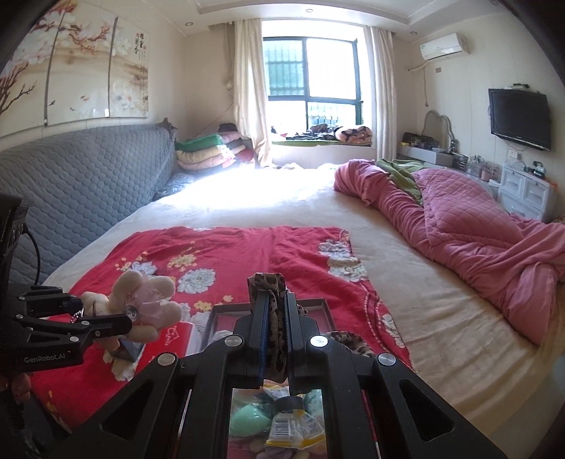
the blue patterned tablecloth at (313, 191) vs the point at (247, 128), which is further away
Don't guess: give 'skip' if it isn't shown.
skip
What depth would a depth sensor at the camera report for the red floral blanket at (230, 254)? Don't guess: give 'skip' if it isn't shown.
65 cm.
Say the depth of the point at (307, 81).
289 cm.
